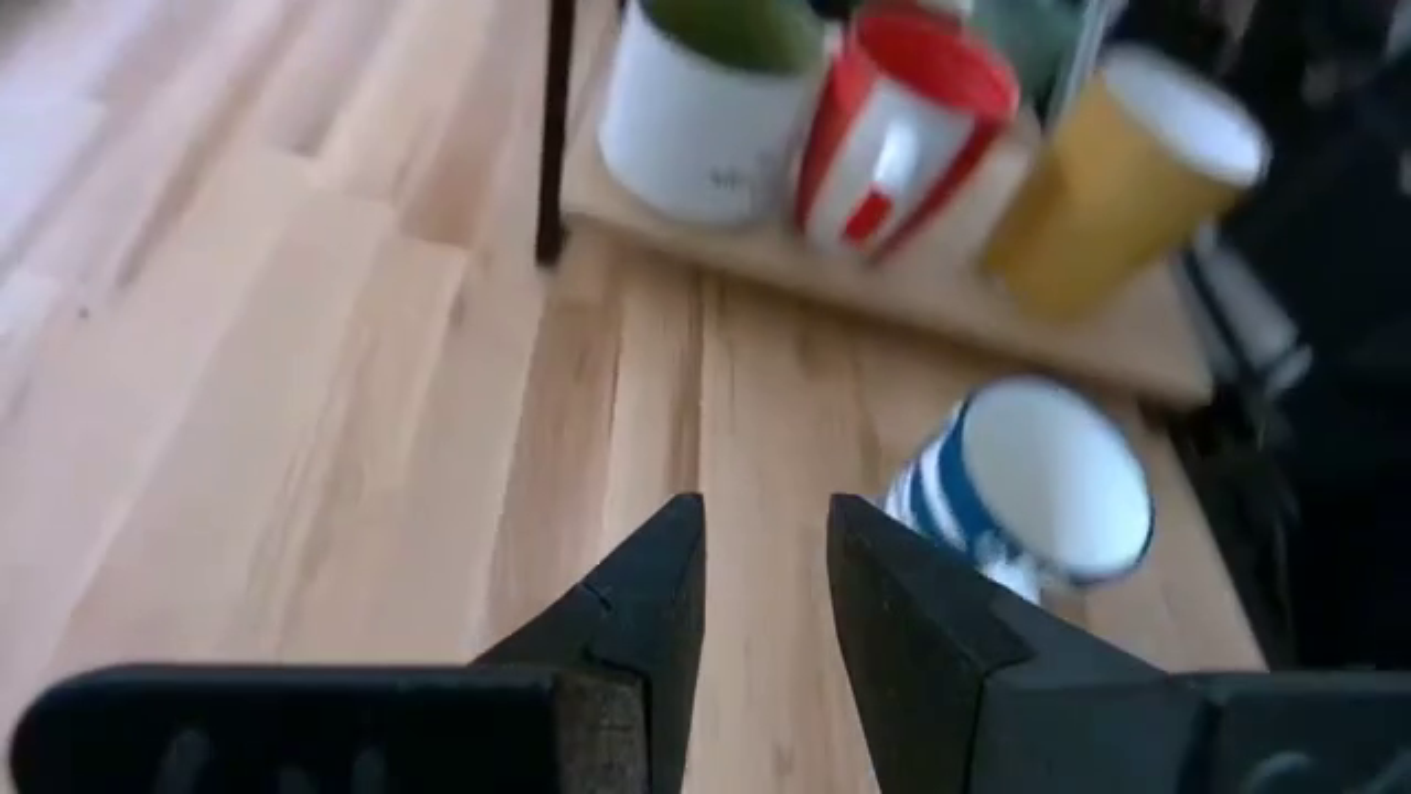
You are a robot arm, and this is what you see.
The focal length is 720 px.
Question: Order the wooden board at pixel [1134, 349] and the handle by distance to the camera: which is closest?
[A] the handle
[B] the wooden board
Answer: A

Question: distance camera the yellow mug
[A] 949 mm
[B] 321 mm
[C] 552 mm
Answer: B

Question: What would you say the width of the yellow mug is?
[A] 82 mm
[B] 144 mm
Answer: A

